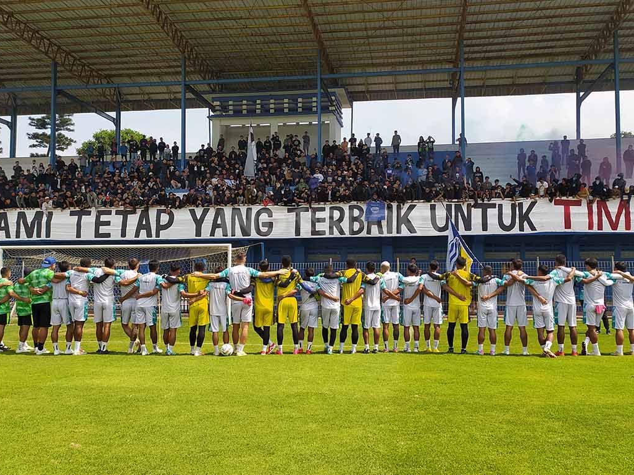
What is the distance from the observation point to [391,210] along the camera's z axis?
81.0 ft

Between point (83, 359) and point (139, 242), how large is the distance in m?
14.7

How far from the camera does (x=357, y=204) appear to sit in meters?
24.9

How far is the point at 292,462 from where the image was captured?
18.0ft

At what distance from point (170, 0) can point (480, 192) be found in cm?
1422

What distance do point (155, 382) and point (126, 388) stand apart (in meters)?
0.55

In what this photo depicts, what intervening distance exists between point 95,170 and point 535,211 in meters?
21.0

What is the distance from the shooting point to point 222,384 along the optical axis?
8.96 metres

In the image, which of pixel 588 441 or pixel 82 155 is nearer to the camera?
pixel 588 441

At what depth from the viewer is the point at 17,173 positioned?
32.0 meters

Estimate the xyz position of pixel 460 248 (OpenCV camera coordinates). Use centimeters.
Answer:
(404, 30, 1853)

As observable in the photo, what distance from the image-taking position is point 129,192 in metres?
27.1

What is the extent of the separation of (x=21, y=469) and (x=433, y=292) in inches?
360

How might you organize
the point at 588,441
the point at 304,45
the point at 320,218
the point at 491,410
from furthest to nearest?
the point at 304,45
the point at 320,218
the point at 491,410
the point at 588,441

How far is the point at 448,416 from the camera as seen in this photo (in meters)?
6.95

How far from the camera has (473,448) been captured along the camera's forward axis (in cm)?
581

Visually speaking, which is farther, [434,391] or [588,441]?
[434,391]

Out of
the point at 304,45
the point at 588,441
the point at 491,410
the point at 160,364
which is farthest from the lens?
the point at 304,45

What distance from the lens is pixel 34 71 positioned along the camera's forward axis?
34923mm

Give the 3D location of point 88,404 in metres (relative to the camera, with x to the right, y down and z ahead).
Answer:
(-2.61, 1.92, 7.65)

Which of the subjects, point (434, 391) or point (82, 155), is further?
point (82, 155)

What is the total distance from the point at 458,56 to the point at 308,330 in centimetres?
2270

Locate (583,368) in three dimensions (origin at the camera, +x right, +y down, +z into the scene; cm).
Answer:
(423, 208, 1044)
